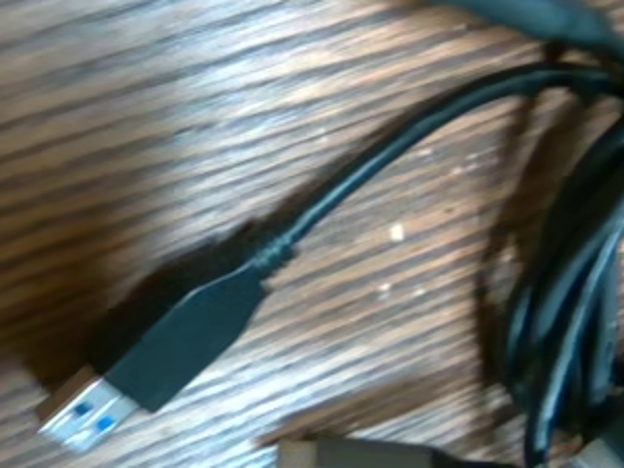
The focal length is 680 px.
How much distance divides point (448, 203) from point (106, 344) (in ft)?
0.215

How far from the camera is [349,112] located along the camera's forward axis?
0.116 meters

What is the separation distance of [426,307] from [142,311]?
0.055 m

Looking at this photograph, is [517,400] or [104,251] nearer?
[104,251]

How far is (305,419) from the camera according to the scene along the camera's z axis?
4.90 inches

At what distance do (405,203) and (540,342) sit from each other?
34 millimetres

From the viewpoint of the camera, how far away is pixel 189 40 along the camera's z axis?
0.343ft

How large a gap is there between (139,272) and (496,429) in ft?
0.267

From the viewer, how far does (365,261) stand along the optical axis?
12.3 cm

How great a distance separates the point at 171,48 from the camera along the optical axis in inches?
4.08

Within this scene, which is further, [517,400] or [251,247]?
[517,400]

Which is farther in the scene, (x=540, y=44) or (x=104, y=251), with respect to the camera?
(x=540, y=44)

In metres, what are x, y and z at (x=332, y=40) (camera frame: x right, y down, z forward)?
(0.003, -0.031, 0.113)

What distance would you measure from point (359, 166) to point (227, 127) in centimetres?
2.3

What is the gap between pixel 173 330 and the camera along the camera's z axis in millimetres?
100

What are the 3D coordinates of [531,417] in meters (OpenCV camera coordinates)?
(0.039, 0.033, 0.123)

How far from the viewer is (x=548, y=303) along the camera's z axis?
0.395ft

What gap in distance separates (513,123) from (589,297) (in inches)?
1.33

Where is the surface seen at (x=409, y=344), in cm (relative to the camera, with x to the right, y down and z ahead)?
(1.8, 2.1, 12.9)

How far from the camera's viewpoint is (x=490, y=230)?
130mm

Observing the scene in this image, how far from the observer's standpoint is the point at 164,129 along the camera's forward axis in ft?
0.347
